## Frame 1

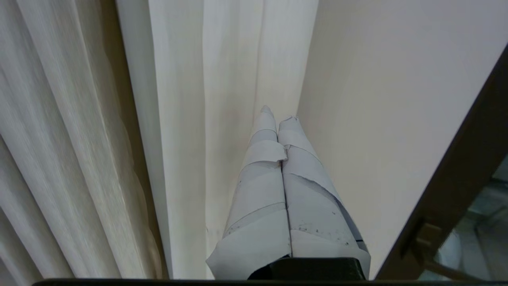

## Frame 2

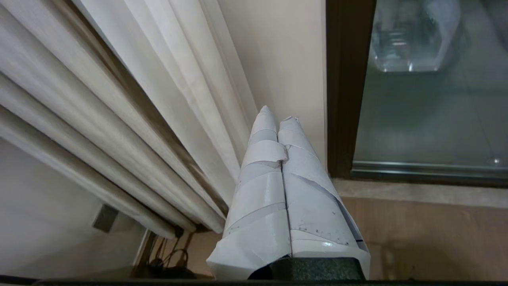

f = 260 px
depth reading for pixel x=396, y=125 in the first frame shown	35.3 centimeters
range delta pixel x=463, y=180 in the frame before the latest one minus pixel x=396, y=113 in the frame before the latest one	8.8 centimeters
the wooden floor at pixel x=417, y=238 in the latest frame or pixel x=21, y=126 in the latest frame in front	pixel x=21, y=126 in the latest frame
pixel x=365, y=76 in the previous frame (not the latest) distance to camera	33.8 centimeters
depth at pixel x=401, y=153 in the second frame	109.0 centimeters
